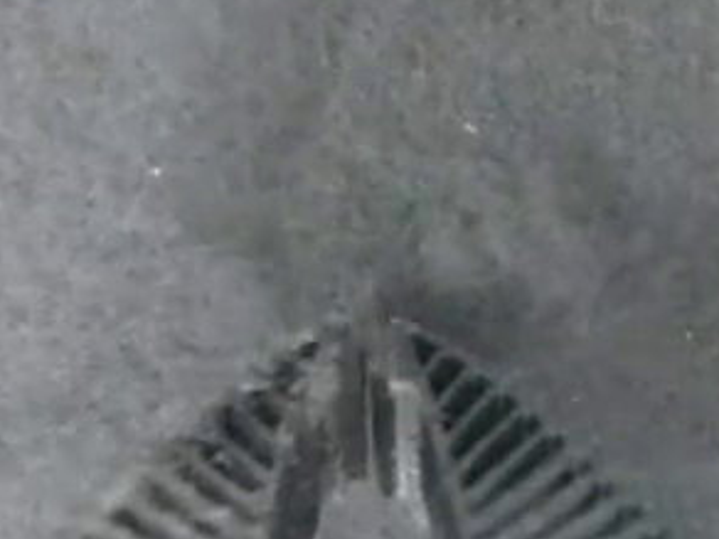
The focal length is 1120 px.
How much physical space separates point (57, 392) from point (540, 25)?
2.75 inches

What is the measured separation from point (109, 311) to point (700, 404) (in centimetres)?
7.0

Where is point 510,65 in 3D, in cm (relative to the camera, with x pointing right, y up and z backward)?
(1.7, 2.3, -12.1)

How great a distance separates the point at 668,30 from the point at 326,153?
0.132 ft

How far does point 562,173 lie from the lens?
12.4cm

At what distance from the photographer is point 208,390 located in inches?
5.26

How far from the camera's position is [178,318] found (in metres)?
0.132

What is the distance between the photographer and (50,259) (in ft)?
0.428

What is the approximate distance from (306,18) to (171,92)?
0.67 inches

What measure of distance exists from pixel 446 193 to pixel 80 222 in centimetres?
4.1

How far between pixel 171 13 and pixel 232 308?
34 millimetres

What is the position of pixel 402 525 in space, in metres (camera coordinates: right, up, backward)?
(0.005, -0.030, -0.135)

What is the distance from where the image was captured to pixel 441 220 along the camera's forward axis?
0.126 meters

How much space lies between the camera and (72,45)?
0.124m

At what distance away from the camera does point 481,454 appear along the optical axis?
105mm

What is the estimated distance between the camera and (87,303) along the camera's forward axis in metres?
0.132

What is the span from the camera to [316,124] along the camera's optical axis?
4.90 inches

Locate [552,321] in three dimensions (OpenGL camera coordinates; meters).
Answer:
(0.022, -0.006, -0.129)
